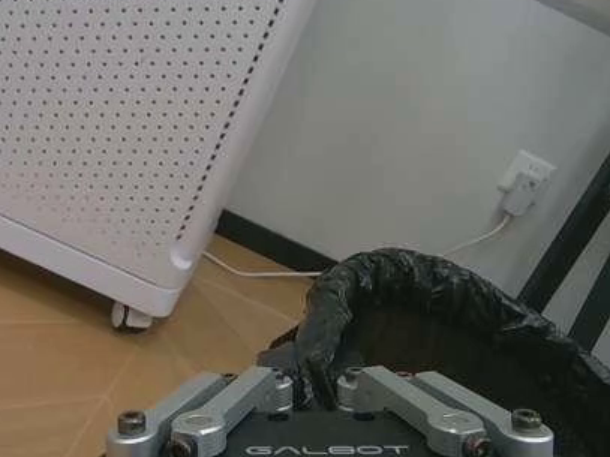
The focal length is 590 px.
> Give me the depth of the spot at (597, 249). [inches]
Depth: 49.1 in.
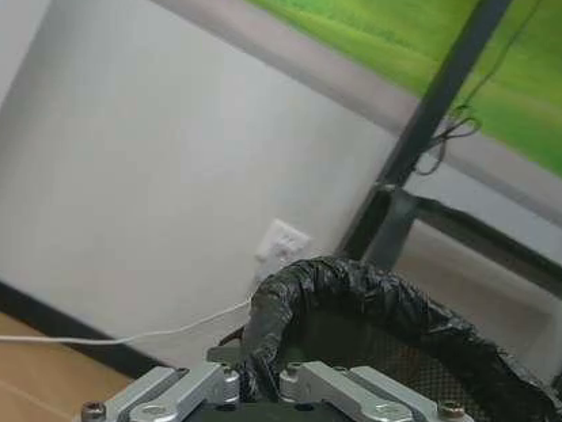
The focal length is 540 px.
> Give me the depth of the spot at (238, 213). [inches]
Depth: 41.9 in.
